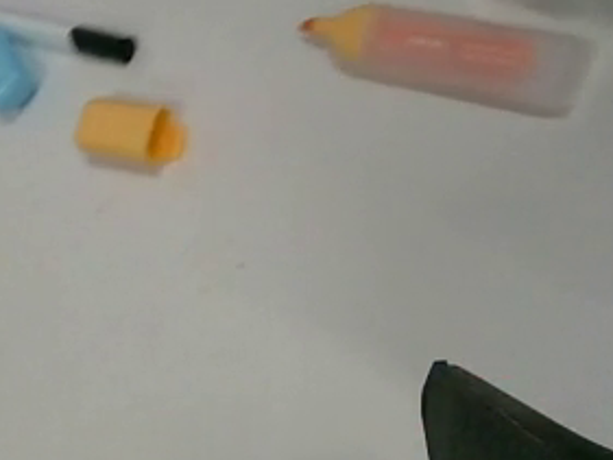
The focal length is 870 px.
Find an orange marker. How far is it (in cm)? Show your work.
Position in the image: (452, 49)
Endpoints: (436, 94), (449, 14)
Span in the image = √((449 − 436)² + (94 − 14)²) = 81 px
Actual span ≈ 2.7 cm
Depth = focal length × actual span / span in the image = 870 × 2.7 / 81 = 29.0 cm
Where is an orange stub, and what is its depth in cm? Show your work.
Position in the image: (129, 134)
Endpoints: (77, 126), (185, 140)
Span in the image = √((185 − 77)² + (140 − 126)²) = 109 px
Actual span ≈ 4.6 cm
Depth = focal length × actual span / span in the image = 870 × 4.6 / 109 = 36.7 cm
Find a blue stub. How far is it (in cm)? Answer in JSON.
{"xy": [3, 70], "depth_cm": 38.7}
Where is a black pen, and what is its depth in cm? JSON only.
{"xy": [38, 27], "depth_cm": 39.3}
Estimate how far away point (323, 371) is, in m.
0.294
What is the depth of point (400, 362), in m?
0.281
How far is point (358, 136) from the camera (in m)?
0.308
